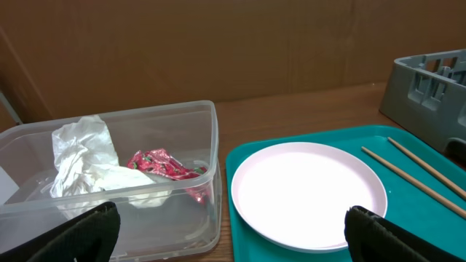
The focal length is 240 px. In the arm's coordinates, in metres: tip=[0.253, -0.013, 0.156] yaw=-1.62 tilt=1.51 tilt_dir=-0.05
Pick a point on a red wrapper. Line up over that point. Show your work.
Red wrapper: pixel (154, 162)
Spot straight below the gripper: below the picture
Error right in the picture ≈ -0.127 m
Error up in the picture ≈ 0.212 m
Picture right, in the arm's axes = (cos(yaw), sin(yaw)) = (cos(-1.62), sin(-1.62)) = (-0.049, -0.999)
Picture up, in the arm's axes = (-sin(yaw), cos(yaw)) = (0.999, -0.049)
Move = error right × picture right + error up × picture up = -0.127 × (-0.049, -0.999) + 0.212 × (0.999, -0.049) = (0.218, 0.116) m
Goal = tip + move = (0.253, -0.013) + (0.218, 0.116) = (0.471, 0.103) m
Length of the move = √(0.218² + 0.116²) = 0.247 m
Lined up before moving (within 0.02 m)? 0.247 ≥ 0.02, so no
